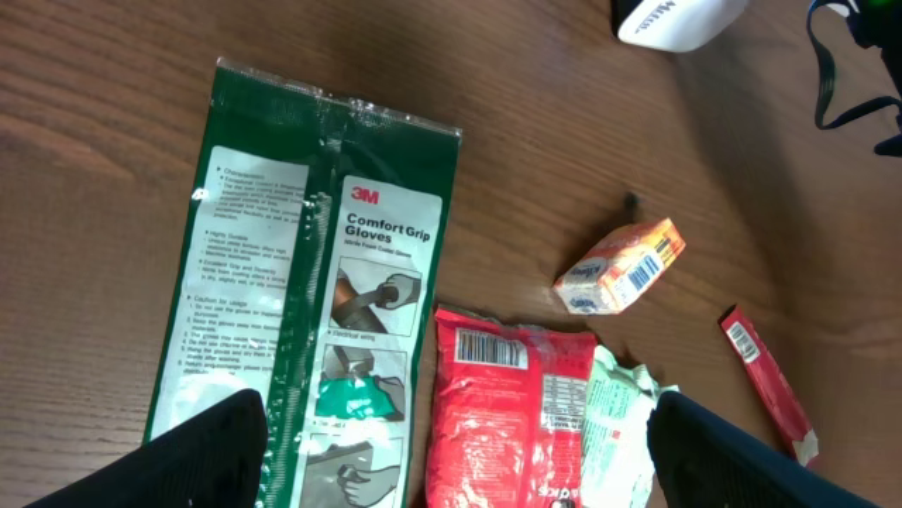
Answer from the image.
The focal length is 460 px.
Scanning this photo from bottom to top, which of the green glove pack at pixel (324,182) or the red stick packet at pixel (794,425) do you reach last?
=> the green glove pack
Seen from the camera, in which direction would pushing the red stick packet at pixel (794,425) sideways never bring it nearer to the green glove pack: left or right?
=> right
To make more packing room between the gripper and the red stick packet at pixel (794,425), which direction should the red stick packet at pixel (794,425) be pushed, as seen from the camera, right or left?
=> right
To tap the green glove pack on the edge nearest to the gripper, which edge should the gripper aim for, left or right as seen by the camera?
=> right
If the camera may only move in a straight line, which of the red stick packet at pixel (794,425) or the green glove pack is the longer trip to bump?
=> the red stick packet
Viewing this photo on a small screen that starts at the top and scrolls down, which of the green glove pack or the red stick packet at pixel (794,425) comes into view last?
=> the red stick packet
